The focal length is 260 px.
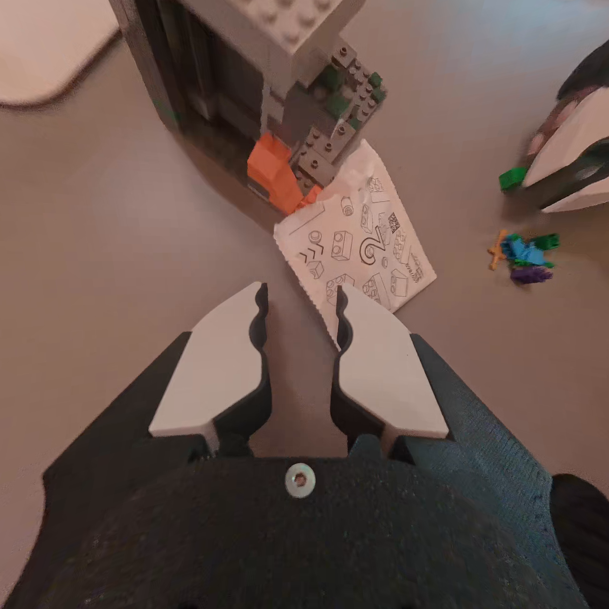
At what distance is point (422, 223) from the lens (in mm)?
193

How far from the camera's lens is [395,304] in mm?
175

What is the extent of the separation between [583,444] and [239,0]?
0.354m

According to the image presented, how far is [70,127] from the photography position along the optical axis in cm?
14.4

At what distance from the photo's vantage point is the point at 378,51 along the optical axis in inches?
7.61

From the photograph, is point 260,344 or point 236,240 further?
point 236,240

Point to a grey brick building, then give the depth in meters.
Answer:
[230,82], 0.127 meters

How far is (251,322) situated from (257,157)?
9.2 centimetres

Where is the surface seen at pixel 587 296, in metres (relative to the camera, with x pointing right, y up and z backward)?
(0.251, 0.007, -0.227)

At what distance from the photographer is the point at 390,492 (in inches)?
1.88

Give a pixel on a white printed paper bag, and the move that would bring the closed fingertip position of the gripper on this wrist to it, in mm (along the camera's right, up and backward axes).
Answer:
(356, 250), offset (32, 22, -7)

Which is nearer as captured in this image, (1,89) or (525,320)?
(1,89)

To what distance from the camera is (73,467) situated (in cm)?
5.4

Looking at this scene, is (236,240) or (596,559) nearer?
(236,240)

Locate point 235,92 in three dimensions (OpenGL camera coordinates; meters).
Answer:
(-0.035, 0.110, -0.132)

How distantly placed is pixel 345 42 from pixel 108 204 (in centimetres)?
20.1

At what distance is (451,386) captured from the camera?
0.241ft

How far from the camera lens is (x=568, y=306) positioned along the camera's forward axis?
221mm

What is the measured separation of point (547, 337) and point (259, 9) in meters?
0.280
